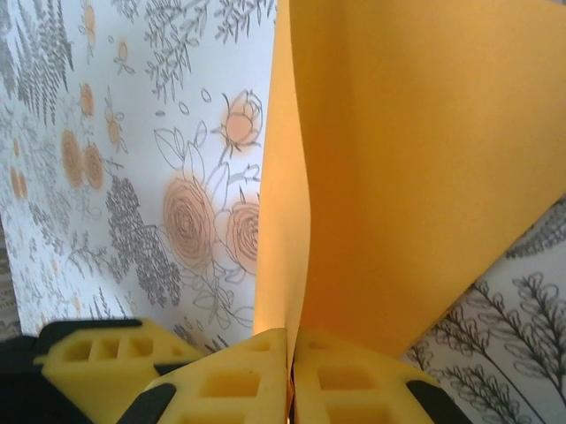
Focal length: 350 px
Operator: What's the distance from the claw tips to the creased orange paper at pixel (x=427, y=105)?
Robot: 0.068 metres.
